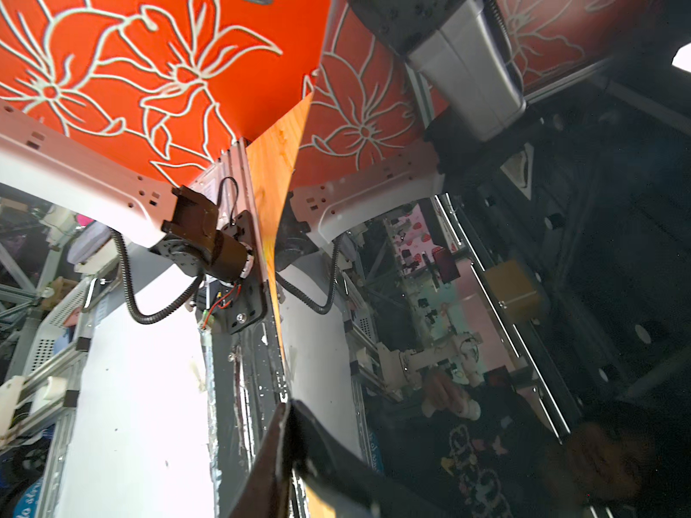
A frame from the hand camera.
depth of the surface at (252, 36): 494 millimeters.
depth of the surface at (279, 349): 361 millimeters.
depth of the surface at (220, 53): 493 millimeters.
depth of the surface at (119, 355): 529 millimeters.
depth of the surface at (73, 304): 825 millimeters.
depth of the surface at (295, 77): 570 millimeters.
